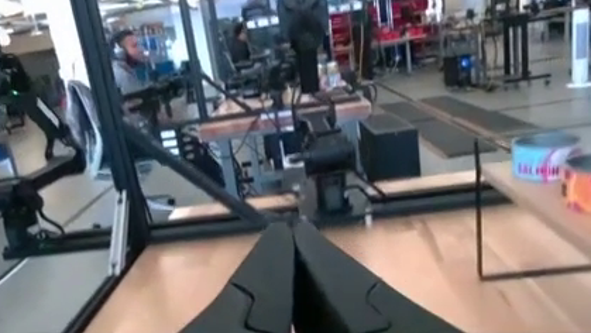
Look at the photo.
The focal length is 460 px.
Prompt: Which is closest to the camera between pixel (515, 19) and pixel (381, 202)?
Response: Pixel (381, 202).

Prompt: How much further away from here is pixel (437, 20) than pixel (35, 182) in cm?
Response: Approximately 445.1 cm.

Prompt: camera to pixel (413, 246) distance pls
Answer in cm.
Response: Approximately 69.5 cm.

